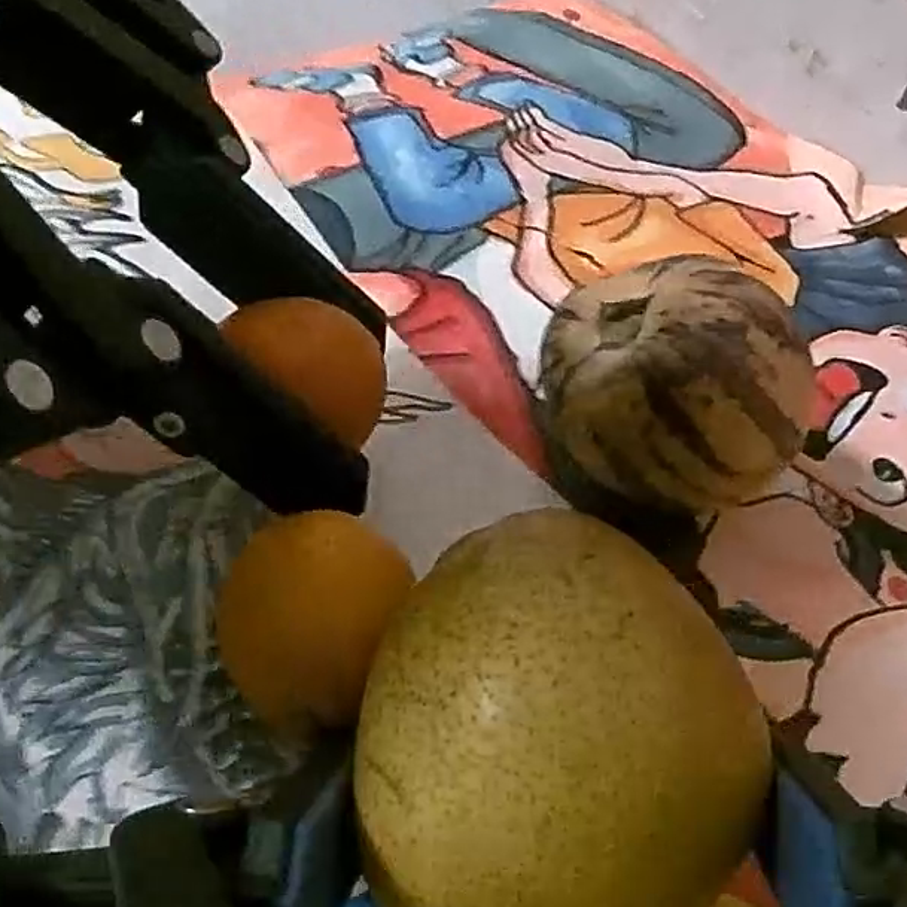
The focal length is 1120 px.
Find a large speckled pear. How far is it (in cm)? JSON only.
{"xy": [557, 760], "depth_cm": 11.5}
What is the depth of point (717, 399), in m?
0.192
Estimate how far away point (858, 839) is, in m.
0.102
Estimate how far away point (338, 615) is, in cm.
15.9
